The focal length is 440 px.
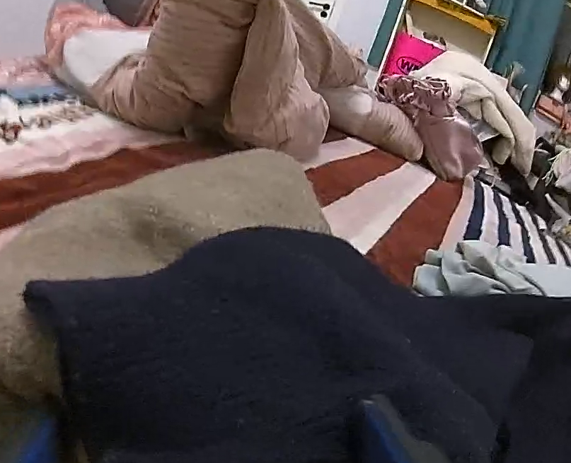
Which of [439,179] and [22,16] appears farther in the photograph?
[22,16]

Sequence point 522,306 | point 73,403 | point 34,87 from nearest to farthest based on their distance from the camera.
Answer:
point 73,403, point 522,306, point 34,87

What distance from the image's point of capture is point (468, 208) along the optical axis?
917mm

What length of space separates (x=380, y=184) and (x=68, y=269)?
2.204ft

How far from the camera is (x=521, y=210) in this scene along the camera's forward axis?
1205 mm

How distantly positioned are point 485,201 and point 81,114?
95.3 centimetres

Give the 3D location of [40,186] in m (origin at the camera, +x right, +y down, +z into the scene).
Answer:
(-0.217, -0.046, 0.345)

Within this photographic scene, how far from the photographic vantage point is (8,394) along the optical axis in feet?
0.310

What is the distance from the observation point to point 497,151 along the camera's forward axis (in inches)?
71.12

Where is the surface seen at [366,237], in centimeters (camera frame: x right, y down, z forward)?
(9.7, 0.6, 51.8)

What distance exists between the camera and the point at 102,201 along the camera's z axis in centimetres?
18.5

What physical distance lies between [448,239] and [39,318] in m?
0.648

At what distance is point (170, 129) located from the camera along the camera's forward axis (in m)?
0.554

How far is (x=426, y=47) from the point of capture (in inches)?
97.55

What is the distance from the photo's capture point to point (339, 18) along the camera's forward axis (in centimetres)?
292.4

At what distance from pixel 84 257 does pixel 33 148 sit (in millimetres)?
331

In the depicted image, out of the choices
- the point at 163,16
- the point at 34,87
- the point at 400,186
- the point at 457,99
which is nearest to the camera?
the point at 163,16

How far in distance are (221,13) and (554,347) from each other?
48.9cm

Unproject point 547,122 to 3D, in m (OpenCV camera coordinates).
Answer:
(1.849, -0.799, 2.571)

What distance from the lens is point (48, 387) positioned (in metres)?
0.094

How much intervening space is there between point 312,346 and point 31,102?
0.585 metres

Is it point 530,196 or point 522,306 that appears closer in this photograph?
point 522,306

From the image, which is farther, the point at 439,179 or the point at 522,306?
the point at 439,179
